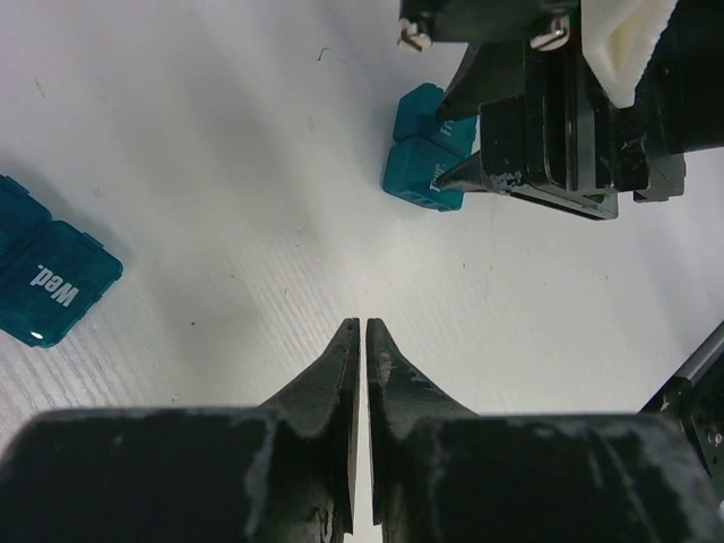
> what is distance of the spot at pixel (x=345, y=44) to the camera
23 centimeters.
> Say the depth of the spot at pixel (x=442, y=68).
25 centimeters.
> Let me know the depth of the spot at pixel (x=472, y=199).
26 centimeters.
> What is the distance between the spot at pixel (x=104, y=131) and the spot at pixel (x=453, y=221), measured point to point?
18 centimeters.
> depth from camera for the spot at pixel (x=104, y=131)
18 centimeters.
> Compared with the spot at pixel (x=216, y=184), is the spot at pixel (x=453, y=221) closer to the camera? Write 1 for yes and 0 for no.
0
